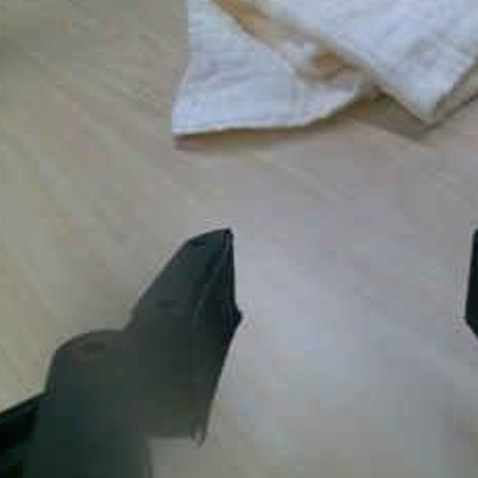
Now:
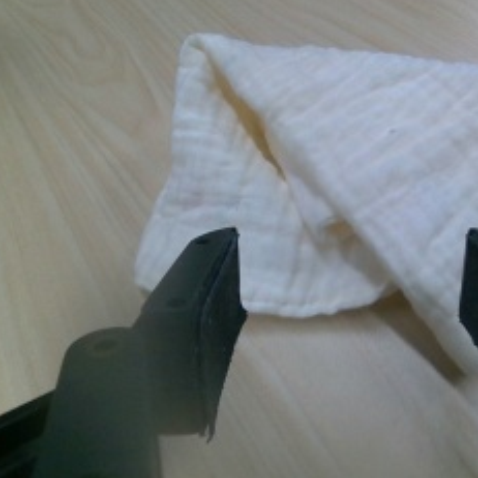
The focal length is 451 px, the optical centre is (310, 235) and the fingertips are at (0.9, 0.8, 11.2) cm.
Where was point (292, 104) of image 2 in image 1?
out of view
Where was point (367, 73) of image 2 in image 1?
out of view
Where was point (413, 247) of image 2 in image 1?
[374, 45]
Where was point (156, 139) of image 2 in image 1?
[166, 66]
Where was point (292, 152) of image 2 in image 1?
[281, 17]
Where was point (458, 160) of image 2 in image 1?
[395, 5]
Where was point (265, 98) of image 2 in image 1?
out of view
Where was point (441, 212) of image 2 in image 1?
[389, 27]
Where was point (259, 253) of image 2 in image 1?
[267, 90]
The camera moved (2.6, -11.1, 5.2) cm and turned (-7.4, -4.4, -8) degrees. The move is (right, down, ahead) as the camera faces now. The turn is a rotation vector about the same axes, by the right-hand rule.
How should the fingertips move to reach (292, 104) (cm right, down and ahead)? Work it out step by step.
Match in image 1: out of view, so can't triangulate
Depth by eye ≈ 16.7 cm
Right of the camera = (x - centre x) · depth / focal length = (292 - 310) · 16.7 / 451 = -0.7 cm
Down from the camera = (y - centre y) · depth / focal length = (104 - 235) · 16.7 / 451 = -4.9 cm
Offset = (right, down, depth) - fingertips = (-0.7, -4.9, 16.7) - (0.9, 0.8, 11.2) = (-1.6, -5.7, 5.5) cm
Between the fingers? no
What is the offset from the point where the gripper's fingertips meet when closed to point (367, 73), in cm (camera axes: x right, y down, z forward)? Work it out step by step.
Match in image 1: out of view, so can't triangulate
Depth by eye ≈ 17.2 cm
Right of the camera = (x - centre x) · depth / focal length = (367 - 310) · 17.2 / 451 = 2.2 cm
Down from the camera = (y - centre y) · depth / focal length = (73 - 235) · 17.2 / 451 = -6.2 cm
Offset = (right, down, depth) - fingertips = (2.2, -6.2, 17.2) - (0.9, 0.8, 11.2) = (1.3, -7.0, 6.0) cm
Between the fingers? no
